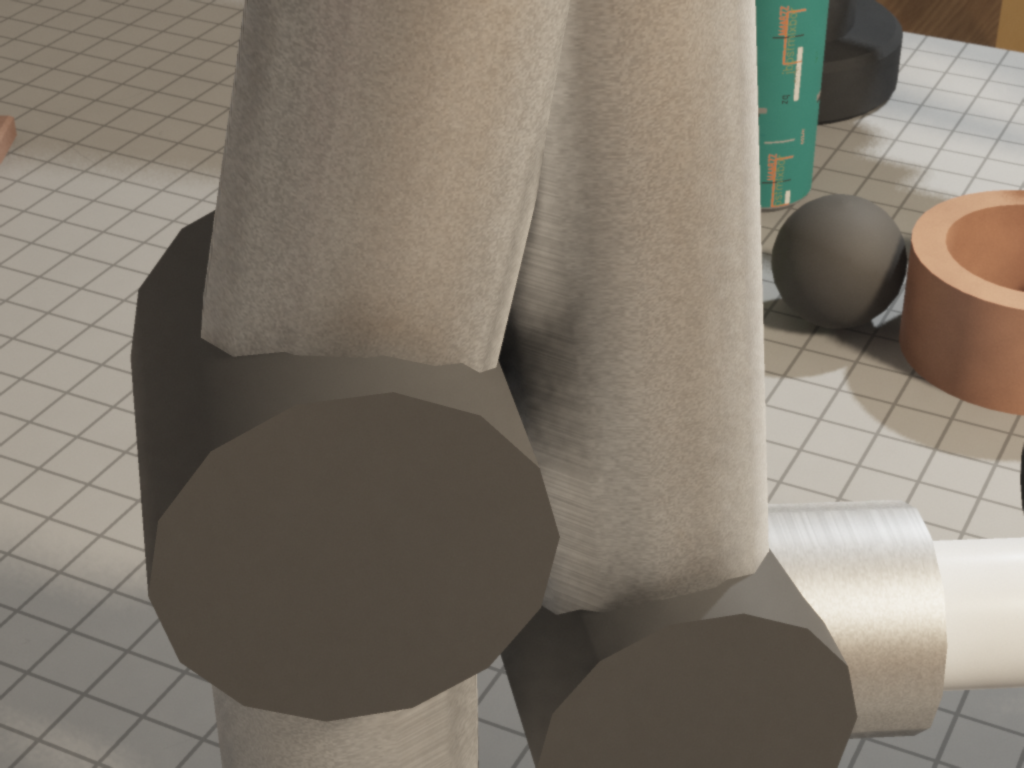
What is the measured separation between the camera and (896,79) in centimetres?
98.1

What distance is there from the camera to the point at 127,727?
0.590 meters

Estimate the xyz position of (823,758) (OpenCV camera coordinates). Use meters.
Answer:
(0.079, 0.094, 0.465)

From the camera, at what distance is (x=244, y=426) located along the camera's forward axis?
1.127 feet

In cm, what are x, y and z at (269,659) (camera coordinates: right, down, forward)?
(-4.9, 5.6, 37.3)

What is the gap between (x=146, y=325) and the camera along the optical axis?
0.405m

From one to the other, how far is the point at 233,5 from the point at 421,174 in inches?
31.54

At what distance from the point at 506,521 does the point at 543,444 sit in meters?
0.052

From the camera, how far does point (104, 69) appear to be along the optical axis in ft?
3.355

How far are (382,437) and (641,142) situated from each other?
76 mm

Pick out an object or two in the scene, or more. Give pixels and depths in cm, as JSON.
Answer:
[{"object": "ball", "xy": [839, 261], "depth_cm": 75.3}]

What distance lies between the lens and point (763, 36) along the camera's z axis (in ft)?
2.708

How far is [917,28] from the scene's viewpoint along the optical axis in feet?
9.383

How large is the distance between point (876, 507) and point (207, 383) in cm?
20.4

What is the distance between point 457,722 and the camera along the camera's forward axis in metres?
0.425

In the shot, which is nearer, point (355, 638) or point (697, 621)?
point (355, 638)

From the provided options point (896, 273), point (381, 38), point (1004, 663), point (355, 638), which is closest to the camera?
point (381, 38)

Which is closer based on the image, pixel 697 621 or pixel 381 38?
pixel 381 38
